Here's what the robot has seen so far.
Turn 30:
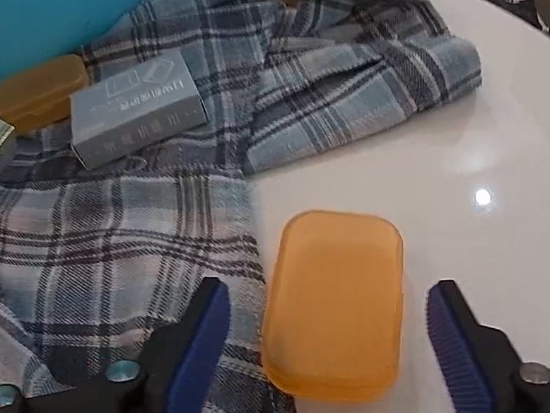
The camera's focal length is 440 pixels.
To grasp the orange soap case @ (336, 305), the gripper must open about 39 millimetres.
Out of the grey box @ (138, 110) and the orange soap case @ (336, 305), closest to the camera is the orange soap case.
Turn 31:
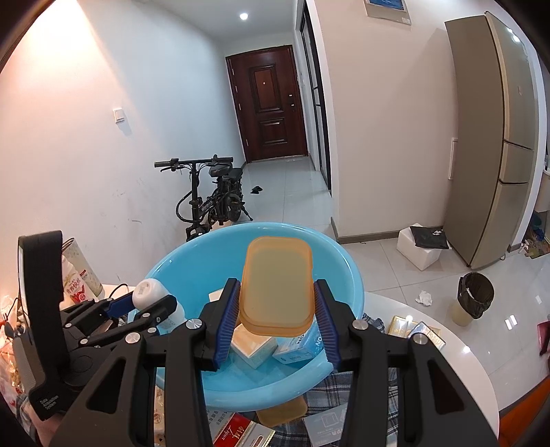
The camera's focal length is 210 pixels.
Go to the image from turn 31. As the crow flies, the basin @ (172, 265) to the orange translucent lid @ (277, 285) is 269 millimetres.
